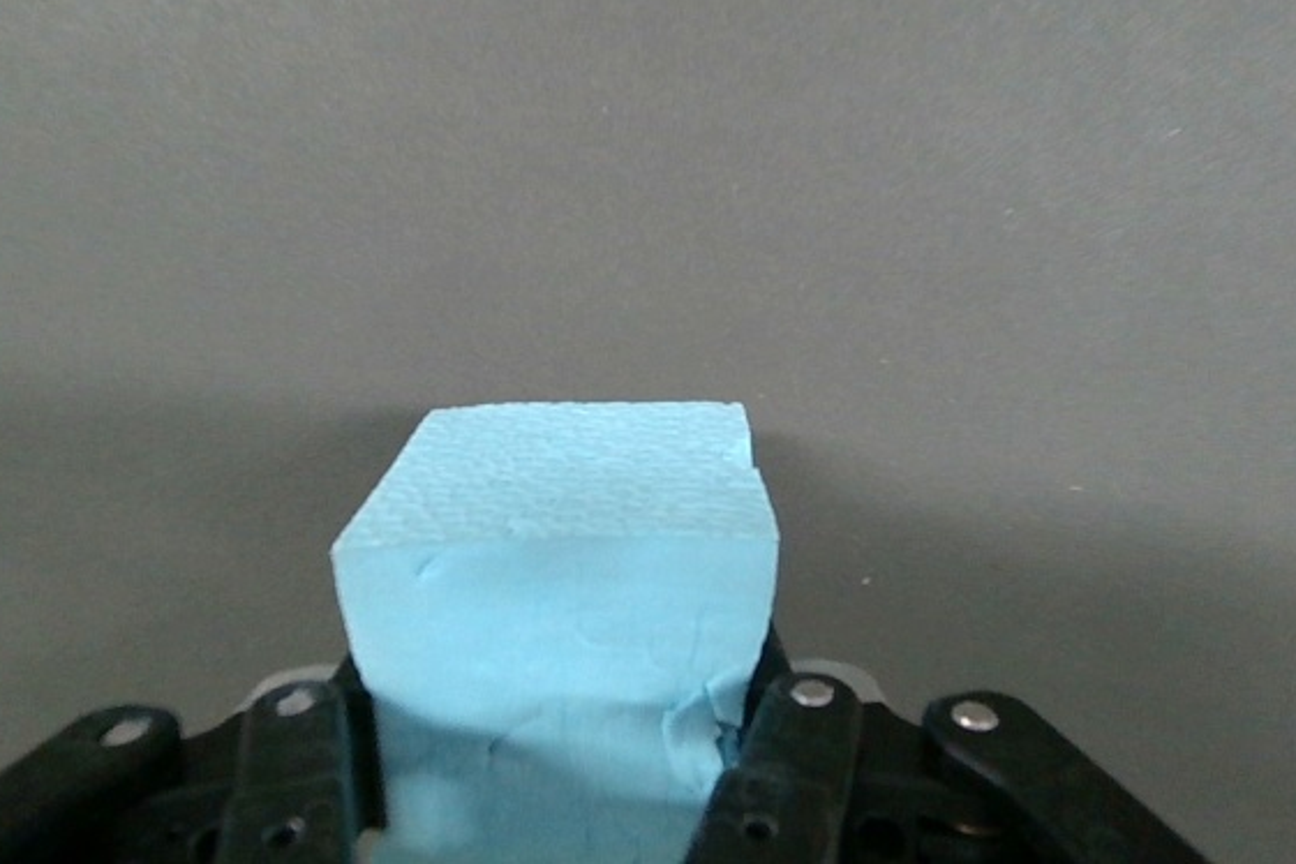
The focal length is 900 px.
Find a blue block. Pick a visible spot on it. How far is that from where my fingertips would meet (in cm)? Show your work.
Where the fingertips would meet: at (581, 658), depth: about 16.4 cm
Blue block: at (555, 564), depth: about 11.6 cm
Forward = object depth - fingertip depth = 11.6 - 16.4 = -4.8 cm
Right of the fingertips: about 0.0 cm
Down from the fingertips: about -3.0 cm
Straight-line distance = sqrt(forward^2 + right^2 + down^2) = sqrt((-4.8)^2 + 0.0^2 + (-3.0)^2) = 5.7 cm
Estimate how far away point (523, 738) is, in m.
0.121
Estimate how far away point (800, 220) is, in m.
0.192
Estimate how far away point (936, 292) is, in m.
0.193
